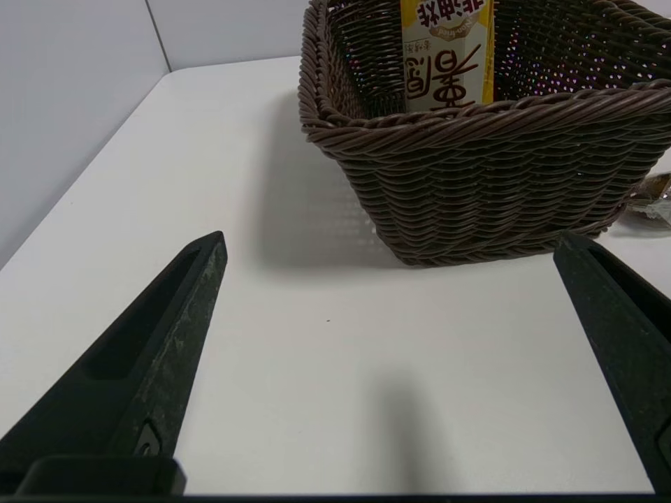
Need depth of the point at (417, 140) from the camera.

approx. 0.186 m

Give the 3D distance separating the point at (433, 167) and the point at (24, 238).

approx. 0.338 m

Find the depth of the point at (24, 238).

approx. 0.367 m

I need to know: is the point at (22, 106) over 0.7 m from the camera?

no

